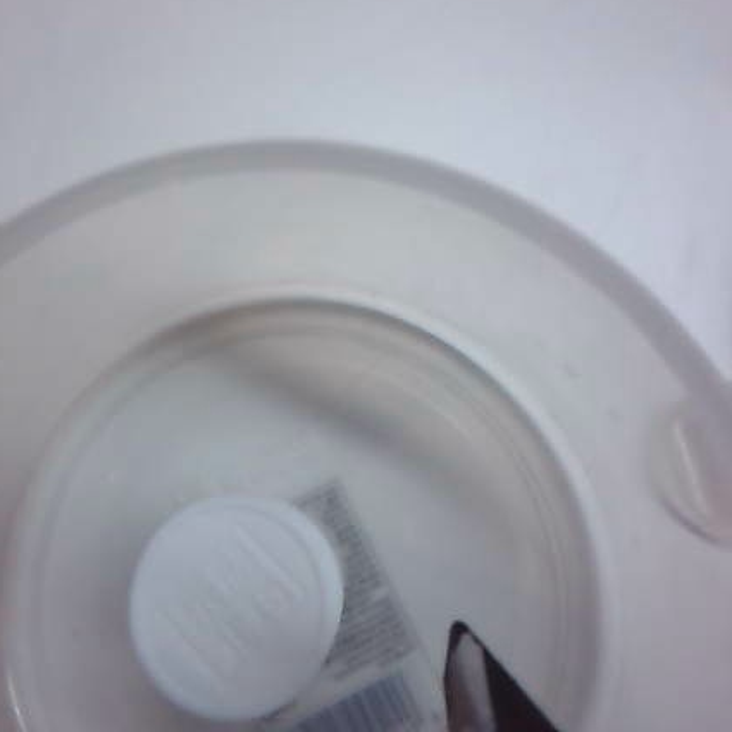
| lateral correction for the lid located at x=347, y=334 | right |
| tool tip to the lid located at x=347, y=334 along axis | 10 centimetres |
